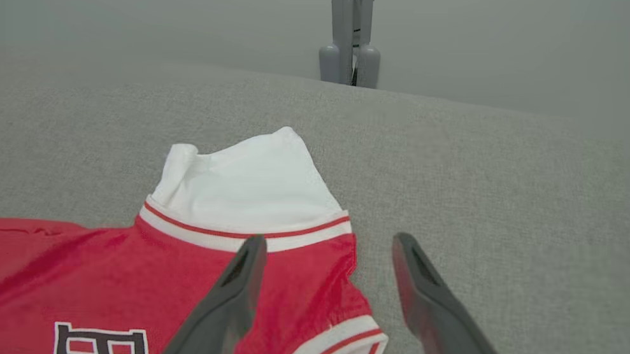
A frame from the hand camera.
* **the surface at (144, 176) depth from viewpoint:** 275 mm.
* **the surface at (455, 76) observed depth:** 578 mm.
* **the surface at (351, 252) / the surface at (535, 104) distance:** 542 mm.
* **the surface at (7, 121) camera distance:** 337 mm.
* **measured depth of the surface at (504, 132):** 308 mm.
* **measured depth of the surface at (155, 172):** 278 mm.
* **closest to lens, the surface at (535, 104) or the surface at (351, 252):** The surface at (351, 252).
